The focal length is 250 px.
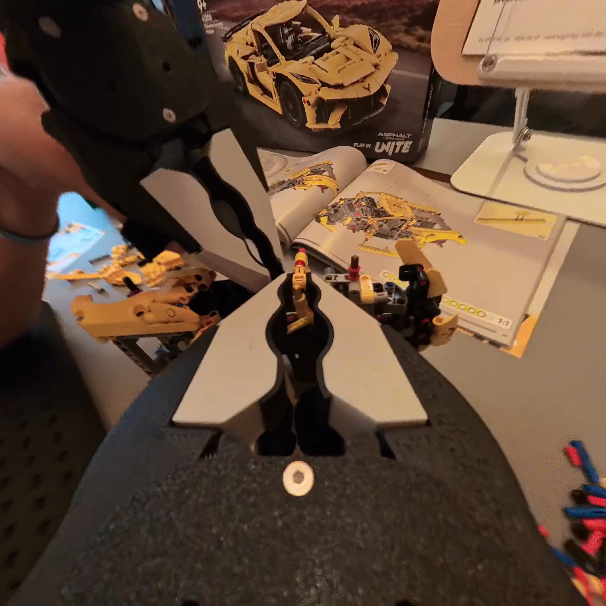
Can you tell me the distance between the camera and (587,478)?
16.4 cm

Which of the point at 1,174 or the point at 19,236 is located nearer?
the point at 1,174

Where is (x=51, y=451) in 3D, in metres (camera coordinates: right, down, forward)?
(-0.220, 0.130, 0.222)

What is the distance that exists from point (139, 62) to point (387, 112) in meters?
0.36

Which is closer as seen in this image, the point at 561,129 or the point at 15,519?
the point at 15,519

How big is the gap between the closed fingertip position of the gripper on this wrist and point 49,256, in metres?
0.54

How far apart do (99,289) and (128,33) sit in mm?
343

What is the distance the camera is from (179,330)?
165mm

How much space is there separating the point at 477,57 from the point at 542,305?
0.817 ft

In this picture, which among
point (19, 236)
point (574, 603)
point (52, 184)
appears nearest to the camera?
point (574, 603)

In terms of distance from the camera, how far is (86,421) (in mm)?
241

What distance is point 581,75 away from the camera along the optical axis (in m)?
0.20

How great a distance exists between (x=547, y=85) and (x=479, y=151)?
167 millimetres

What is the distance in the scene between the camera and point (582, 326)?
0.714 feet

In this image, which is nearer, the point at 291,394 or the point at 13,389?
the point at 291,394

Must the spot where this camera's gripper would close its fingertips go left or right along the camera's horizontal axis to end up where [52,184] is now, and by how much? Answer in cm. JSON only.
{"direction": "left", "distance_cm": 14.4}

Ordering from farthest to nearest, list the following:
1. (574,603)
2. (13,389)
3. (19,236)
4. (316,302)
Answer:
1. (13,389)
2. (19,236)
3. (316,302)
4. (574,603)

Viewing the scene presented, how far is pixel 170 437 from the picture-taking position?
2.37 inches

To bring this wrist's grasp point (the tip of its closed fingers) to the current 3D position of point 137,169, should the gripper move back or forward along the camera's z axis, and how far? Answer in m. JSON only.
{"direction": "back", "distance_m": 0.035}

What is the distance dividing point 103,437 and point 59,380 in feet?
0.29

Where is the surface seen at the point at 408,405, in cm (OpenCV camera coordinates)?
(2.8, 2.7, 6.7)

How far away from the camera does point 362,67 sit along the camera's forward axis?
34.2 cm

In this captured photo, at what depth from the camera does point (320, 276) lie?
0.31 m

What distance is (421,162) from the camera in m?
0.40

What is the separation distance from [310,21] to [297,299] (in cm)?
41.9

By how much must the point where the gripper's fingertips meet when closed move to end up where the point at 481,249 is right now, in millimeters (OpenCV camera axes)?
(199, -45, 130)

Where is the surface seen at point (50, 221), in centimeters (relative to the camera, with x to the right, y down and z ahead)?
(-19.3, -6.3, 19.4)
